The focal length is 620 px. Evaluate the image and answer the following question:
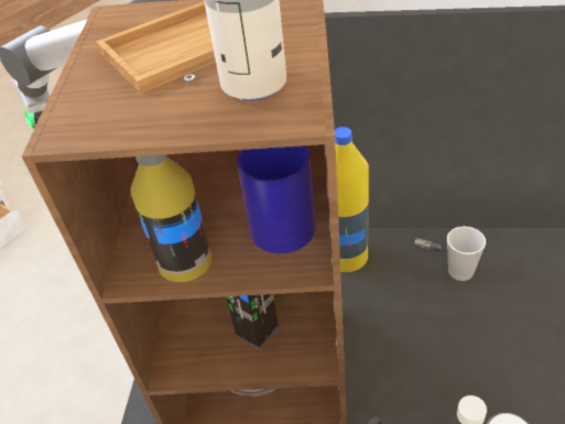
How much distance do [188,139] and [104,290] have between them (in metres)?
0.245

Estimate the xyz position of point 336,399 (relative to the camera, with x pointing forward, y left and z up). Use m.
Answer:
(1.013, -0.089, -0.310)

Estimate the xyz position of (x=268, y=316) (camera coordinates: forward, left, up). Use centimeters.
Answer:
(84.5, 2.0, -14.4)

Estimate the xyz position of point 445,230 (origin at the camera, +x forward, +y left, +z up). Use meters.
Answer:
(1.269, -0.339, -0.039)

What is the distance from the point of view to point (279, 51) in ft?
1.810

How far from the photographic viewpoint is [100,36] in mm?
689

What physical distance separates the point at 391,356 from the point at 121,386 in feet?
4.451

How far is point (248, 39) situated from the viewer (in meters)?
0.525

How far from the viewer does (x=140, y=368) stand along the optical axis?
2.639ft

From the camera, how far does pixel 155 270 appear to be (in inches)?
27.92

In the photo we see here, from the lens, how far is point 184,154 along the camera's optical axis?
85.7 cm

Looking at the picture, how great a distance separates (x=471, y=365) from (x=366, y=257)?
0.964 feet

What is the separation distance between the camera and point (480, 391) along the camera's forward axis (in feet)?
3.298

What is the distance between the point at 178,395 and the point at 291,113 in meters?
0.604

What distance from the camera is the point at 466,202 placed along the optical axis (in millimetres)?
1507

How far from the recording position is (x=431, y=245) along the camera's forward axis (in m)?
1.227
